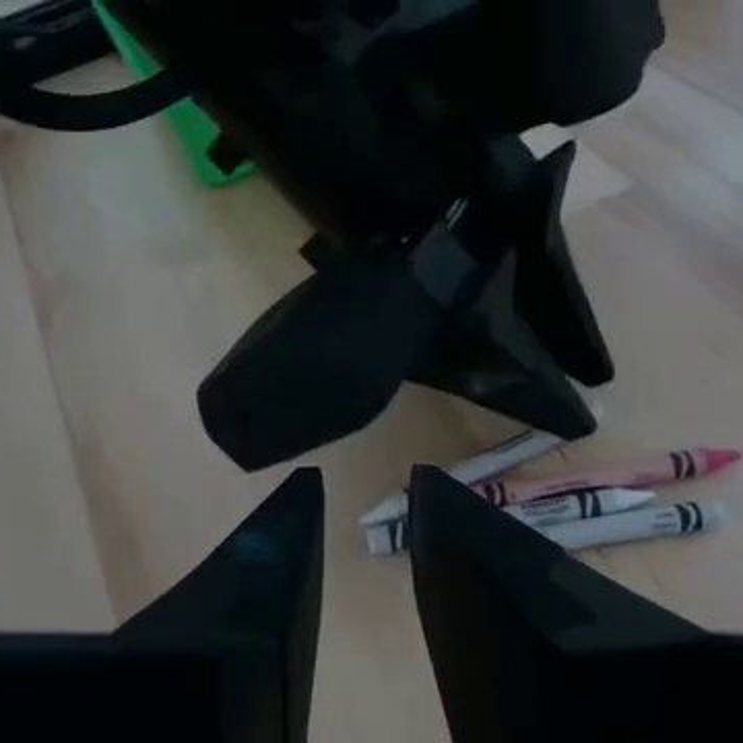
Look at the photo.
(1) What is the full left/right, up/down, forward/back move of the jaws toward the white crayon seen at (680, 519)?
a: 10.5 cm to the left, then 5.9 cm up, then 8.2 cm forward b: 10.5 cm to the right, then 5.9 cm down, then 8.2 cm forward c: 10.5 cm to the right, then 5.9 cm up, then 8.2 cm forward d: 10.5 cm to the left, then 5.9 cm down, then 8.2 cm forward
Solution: b
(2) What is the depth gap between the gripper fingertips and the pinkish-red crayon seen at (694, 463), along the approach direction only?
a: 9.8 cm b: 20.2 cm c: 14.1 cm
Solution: a
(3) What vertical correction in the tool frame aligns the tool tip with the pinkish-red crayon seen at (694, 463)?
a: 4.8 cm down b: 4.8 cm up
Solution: a
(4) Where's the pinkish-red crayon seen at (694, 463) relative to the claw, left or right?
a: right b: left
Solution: a
